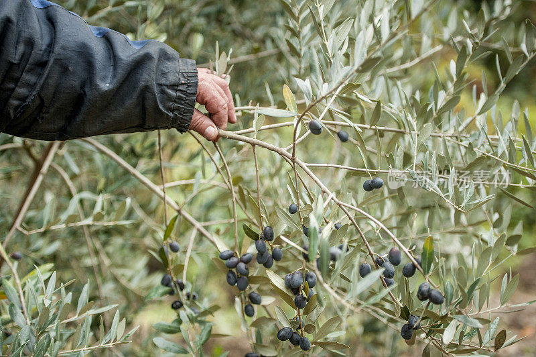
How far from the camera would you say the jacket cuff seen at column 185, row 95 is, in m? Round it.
0.71 m
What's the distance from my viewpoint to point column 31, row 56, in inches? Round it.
25 in
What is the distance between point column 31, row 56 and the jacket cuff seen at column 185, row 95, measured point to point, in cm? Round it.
19 cm
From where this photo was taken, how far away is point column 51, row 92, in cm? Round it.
64 cm
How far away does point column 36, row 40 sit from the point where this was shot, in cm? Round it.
63 cm
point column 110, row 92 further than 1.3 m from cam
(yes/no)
no
